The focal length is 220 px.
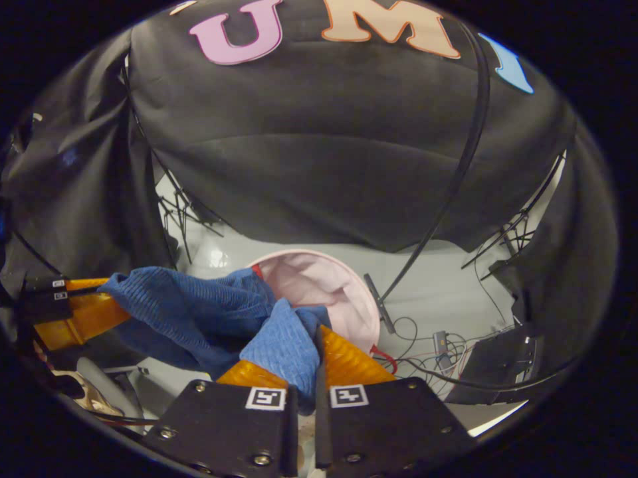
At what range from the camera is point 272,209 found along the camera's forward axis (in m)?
0.839

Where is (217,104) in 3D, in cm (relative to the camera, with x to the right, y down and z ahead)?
(-28.4, -45.2, 44.9)

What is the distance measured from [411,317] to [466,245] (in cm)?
56.7

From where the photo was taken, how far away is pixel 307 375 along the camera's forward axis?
3.25 inches

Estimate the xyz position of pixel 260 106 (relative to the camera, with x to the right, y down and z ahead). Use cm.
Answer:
(-15.1, -41.8, 46.4)

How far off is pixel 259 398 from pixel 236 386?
1.2 cm

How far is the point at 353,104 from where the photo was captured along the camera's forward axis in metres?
0.444

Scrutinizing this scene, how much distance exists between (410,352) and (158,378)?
4.727ft

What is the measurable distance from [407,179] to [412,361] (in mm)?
960

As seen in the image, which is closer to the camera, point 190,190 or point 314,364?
point 314,364

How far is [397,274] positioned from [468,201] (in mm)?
572

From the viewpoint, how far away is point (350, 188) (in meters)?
0.700

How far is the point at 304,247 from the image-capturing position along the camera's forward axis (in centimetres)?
106.9

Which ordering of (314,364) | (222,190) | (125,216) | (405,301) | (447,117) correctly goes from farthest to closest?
1. (405,301)
2. (222,190)
3. (125,216)
4. (447,117)
5. (314,364)

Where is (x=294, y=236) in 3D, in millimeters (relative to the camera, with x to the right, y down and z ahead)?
(-117, -13, 1001)

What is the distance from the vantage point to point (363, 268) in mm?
1065

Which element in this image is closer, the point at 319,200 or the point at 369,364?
the point at 369,364

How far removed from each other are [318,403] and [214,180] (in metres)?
0.827

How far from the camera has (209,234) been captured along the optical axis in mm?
1078

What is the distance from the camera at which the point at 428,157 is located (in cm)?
53.4

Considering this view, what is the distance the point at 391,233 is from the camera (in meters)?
0.903

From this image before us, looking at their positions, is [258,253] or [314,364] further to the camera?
[258,253]

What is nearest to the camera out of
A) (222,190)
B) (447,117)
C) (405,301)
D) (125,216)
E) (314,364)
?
(314,364)
